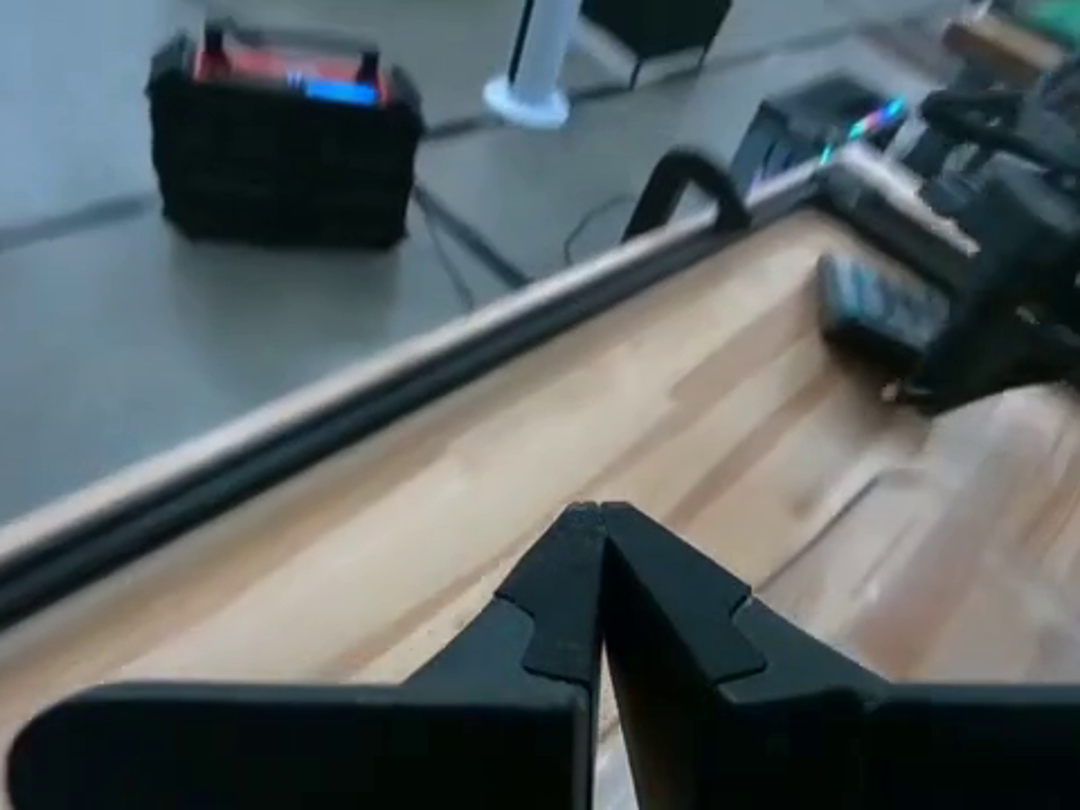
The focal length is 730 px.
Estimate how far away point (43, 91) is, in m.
2.06
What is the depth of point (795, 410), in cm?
49.3
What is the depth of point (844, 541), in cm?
42.8
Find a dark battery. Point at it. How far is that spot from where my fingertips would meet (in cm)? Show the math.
Where the fingertips would meet: at (608, 539), depth ≈ 11.0 cm
Dark battery: at (289, 124), depth ≈ 158.9 cm
Ahead = object depth - fingertip depth = 158.9 - 11.0 = 147.9 cm
Right of the fingertips ≈ -56.1 cm
Down from the fingertips ≈ -64.9 cm
Total distance = sqrt(ahead^2 + right^2 + down^2) = sqrt(147.9^2 + (-56.1)^2 + (-64.9)^2) = 171.0 cm
